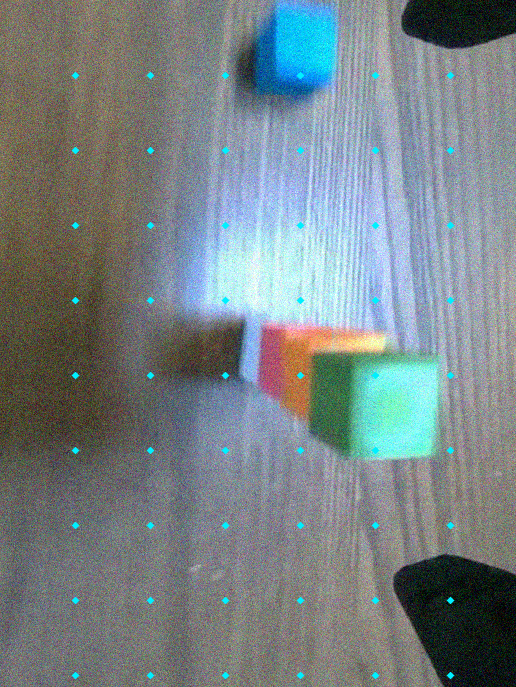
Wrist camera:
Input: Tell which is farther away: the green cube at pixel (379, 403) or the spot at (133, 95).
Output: the spot at (133, 95)
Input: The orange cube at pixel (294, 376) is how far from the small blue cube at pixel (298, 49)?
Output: approximately 12.4 cm
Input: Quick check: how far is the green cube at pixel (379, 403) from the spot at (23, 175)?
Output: approximately 15.3 cm
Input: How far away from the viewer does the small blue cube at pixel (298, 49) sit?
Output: approximately 19.2 cm
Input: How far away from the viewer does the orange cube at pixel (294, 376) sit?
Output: approximately 15.9 cm
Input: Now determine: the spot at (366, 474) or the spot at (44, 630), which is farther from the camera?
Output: the spot at (366, 474)
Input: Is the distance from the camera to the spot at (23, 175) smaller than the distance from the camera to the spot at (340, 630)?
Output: yes
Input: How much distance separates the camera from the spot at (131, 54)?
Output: approximately 19.9 cm
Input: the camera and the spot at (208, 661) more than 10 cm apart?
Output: yes
